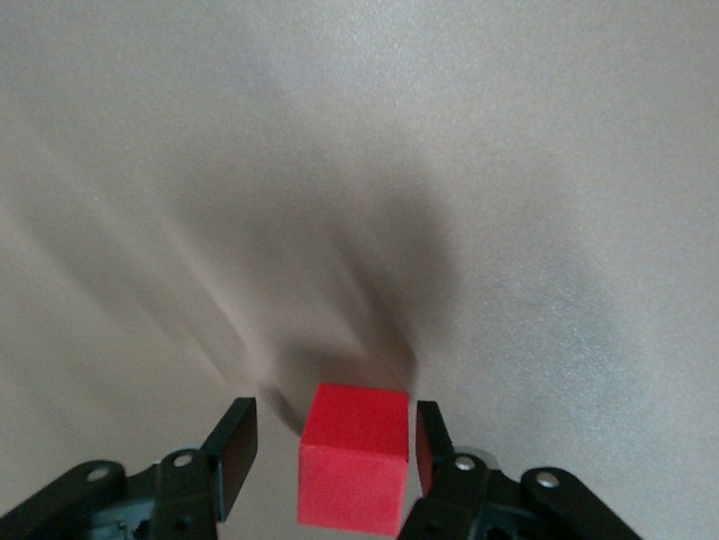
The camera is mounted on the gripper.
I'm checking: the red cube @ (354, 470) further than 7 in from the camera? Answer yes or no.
no
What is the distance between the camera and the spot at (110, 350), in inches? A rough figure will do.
6 in
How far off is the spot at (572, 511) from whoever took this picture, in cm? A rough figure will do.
9 cm
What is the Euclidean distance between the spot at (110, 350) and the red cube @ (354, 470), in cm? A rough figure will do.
10 cm
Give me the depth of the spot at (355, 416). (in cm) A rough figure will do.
14 cm
